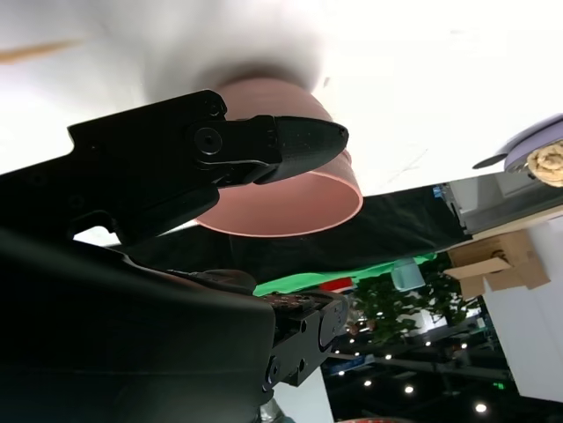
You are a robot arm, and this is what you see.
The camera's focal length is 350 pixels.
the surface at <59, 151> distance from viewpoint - 0.280 m
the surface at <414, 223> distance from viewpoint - 0.996 m
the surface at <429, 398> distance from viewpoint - 4.583 m
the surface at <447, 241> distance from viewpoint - 1.003 m
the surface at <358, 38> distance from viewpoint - 0.239 m
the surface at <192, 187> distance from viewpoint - 0.087 m
